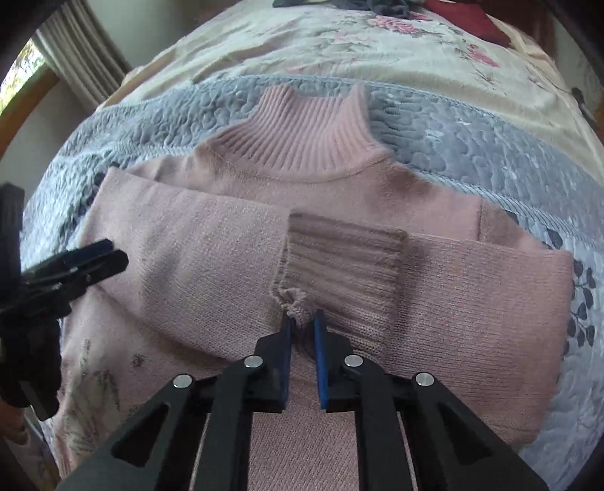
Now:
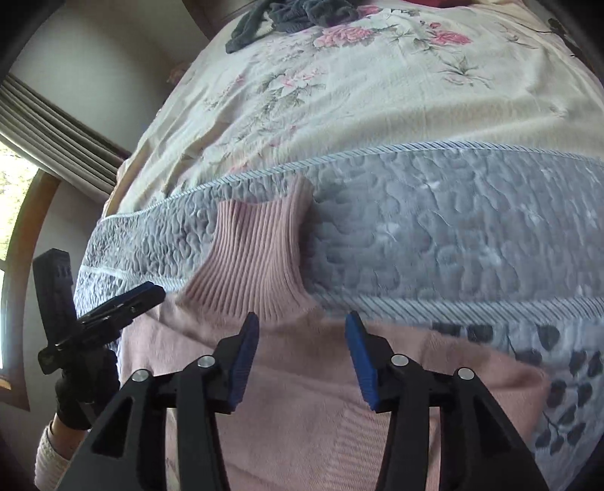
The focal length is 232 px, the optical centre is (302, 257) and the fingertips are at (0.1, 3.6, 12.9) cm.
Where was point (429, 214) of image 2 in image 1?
[466, 135]
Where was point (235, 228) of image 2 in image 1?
[284, 104]
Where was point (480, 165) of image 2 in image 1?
[498, 126]
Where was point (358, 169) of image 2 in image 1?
[406, 98]
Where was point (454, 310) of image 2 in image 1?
[489, 195]
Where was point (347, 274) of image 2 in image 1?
[401, 153]
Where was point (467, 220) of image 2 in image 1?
[492, 146]
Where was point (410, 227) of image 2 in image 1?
[452, 138]
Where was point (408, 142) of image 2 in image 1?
[447, 97]
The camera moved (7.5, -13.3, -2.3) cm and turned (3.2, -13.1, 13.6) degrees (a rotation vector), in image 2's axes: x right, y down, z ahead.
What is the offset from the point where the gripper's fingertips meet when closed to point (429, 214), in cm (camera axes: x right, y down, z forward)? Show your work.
Match in image 1: (466, 135)
Lens distortion: too large to triangulate
Depth ≈ 17.5 cm
Right of the camera ≈ 10.9 cm
Down from the camera ≈ -3.6 cm
Offset = (right, down, depth) - fingertips = (10.9, -3.6, 17.5) - (0.1, 3.6, 12.9) = (10.8, -7.2, 4.6) cm
Would closing now pinch that exact spot? no
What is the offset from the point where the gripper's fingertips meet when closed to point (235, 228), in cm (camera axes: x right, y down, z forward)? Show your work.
Match in image 1: (284, 104)
Lens distortion: too large to triangulate
Depth ≈ 27.5 cm
Right of the camera ≈ -8.2 cm
Down from the camera ≈ -3.5 cm
Offset = (right, down, depth) - fingertips = (-8.2, -3.5, 27.5) - (0.1, 3.6, 12.9) = (-8.3, -7.1, 14.6) cm
Would closing now pinch that exact spot? no
